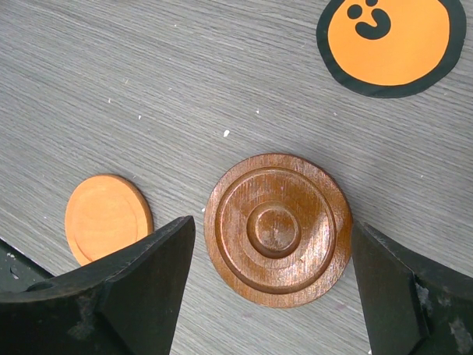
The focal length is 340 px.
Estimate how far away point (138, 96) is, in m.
0.277
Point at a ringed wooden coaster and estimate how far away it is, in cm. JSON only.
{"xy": [277, 210], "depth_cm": 23.7}
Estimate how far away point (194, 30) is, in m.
0.259
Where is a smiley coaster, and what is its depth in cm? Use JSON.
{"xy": [390, 40], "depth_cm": 21.5}
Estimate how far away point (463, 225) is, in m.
0.209
